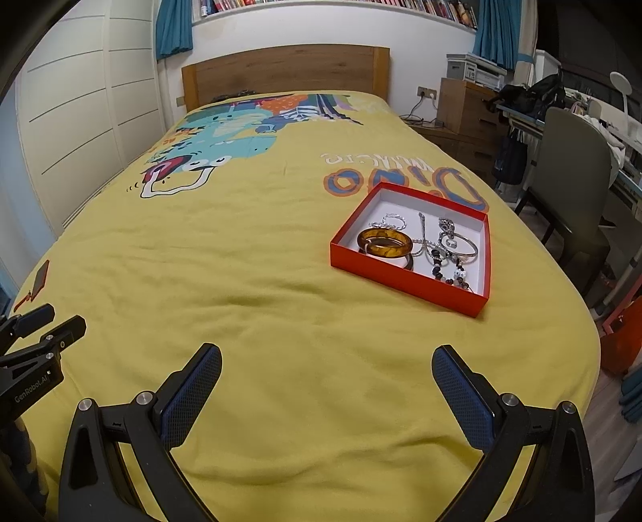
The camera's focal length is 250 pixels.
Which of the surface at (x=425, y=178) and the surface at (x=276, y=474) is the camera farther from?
surface at (x=425, y=178)

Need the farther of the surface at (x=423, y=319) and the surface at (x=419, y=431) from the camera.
surface at (x=423, y=319)

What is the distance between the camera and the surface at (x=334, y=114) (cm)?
108.1

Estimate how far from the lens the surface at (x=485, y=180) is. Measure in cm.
156.6

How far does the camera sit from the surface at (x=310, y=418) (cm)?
18.3

